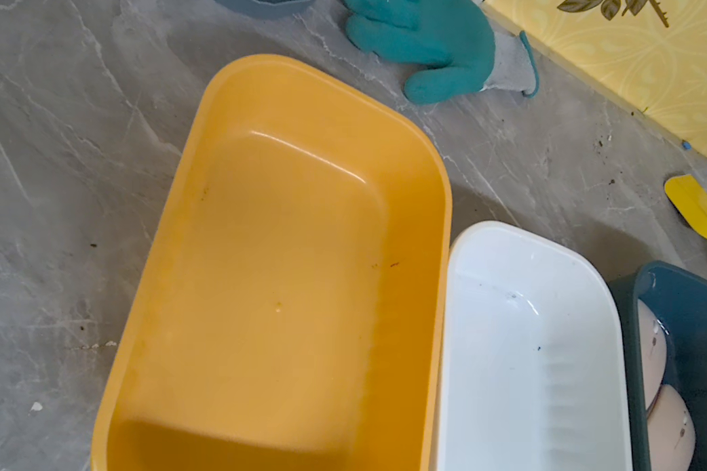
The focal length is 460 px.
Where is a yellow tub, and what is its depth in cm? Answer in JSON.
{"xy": [265, 417], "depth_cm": 27.1}
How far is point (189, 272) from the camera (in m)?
0.271
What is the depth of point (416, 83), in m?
0.379
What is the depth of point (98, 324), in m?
0.247
